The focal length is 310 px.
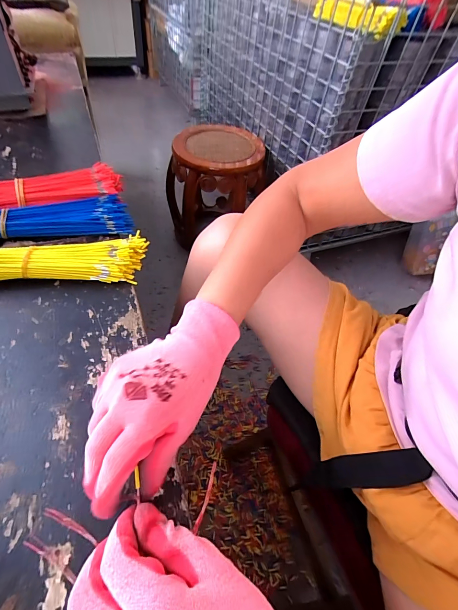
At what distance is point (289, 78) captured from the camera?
2.858 feet

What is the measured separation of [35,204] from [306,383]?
48.4 cm

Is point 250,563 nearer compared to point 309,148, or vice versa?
point 250,563

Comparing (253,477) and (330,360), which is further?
(253,477)

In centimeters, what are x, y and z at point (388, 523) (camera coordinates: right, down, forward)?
(15.5, 21.6, 31.3)

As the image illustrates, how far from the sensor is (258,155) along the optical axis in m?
1.077

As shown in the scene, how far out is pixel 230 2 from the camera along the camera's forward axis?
1.036 m

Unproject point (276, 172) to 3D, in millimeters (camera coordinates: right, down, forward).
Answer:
(155, -452, 1055)

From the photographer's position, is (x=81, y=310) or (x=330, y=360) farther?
(x=330, y=360)

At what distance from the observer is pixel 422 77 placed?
795 millimetres

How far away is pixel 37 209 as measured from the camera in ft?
1.395

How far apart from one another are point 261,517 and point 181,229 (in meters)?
1.001

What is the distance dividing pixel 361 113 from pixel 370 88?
0.179 feet

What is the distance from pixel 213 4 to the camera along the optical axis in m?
1.103

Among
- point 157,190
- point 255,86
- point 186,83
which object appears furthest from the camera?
point 186,83

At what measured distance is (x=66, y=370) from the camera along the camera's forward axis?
0.309m

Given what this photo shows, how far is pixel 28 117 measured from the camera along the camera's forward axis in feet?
2.091

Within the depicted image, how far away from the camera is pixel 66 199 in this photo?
44.7 cm

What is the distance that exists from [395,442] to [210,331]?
0.778 ft

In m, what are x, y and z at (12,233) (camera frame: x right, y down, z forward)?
(-0.300, -0.098, 0.399)

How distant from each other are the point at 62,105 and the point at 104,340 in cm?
67.7

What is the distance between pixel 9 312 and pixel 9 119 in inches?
20.95

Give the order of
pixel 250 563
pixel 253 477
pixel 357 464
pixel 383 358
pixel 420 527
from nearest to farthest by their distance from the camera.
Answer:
1. pixel 420 527
2. pixel 357 464
3. pixel 383 358
4. pixel 250 563
5. pixel 253 477
